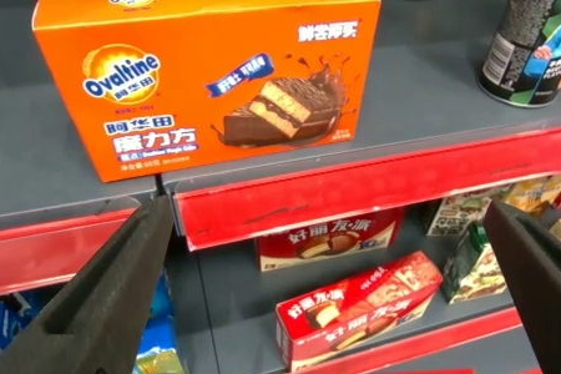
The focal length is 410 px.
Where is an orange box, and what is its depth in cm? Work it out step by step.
Pixel: (205, 86)
Endpoints: (59, 91), (363, 91)
Apparent size = 363 - 59 = 304 px
Real size ≈ 18.1 cm
Depth = focal length · real size / apparent size = 410 · 18.1 / 304 = 24.4 cm
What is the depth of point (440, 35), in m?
0.415
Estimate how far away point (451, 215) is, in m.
0.735
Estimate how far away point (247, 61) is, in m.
0.236
